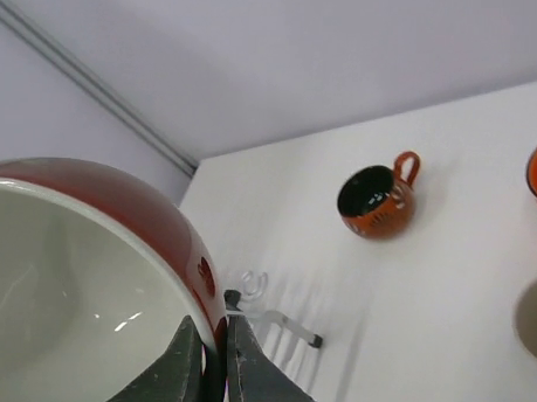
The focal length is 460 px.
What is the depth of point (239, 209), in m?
0.787
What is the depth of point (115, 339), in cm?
18.4
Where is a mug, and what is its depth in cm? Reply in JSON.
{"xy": [376, 198], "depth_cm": 53.9}
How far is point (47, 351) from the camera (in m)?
0.179
